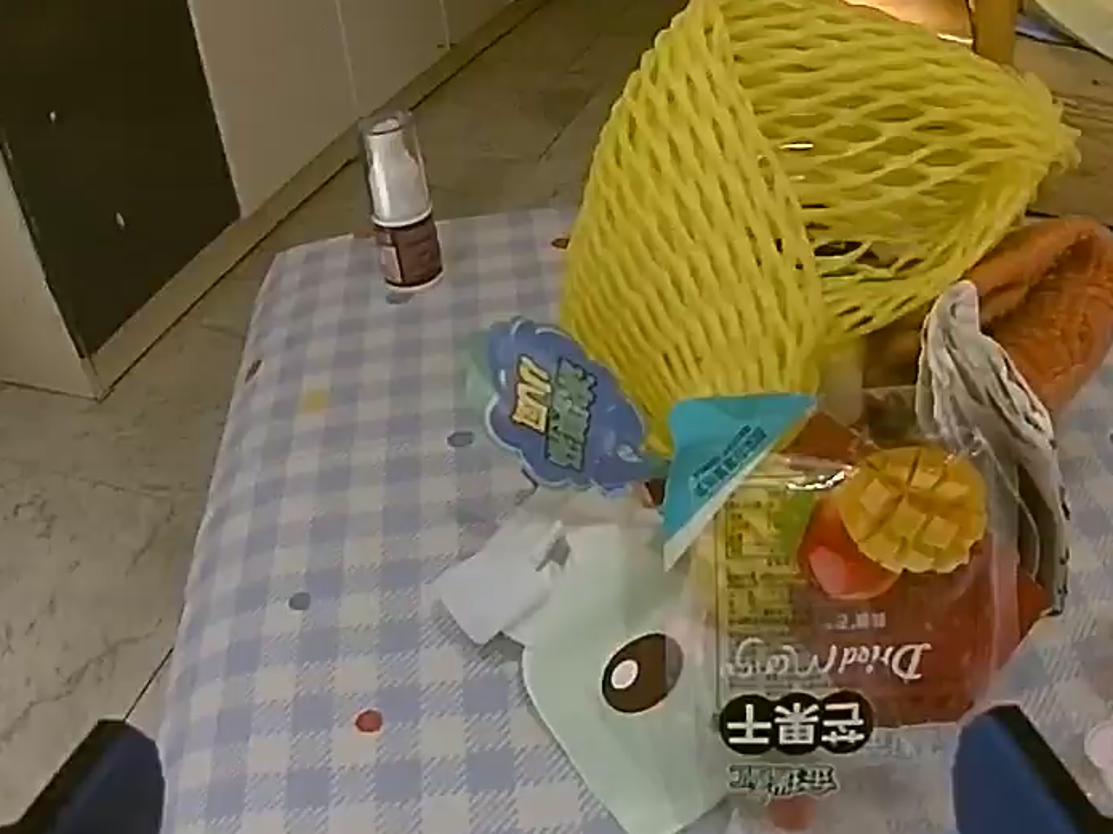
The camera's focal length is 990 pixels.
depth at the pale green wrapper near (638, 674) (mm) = 308
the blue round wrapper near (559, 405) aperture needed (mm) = 64
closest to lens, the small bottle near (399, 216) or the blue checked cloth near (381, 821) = blue checked cloth
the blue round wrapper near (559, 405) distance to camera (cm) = 29.6
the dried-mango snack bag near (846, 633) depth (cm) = 26.3
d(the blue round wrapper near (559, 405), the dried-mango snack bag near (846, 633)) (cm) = 10.7
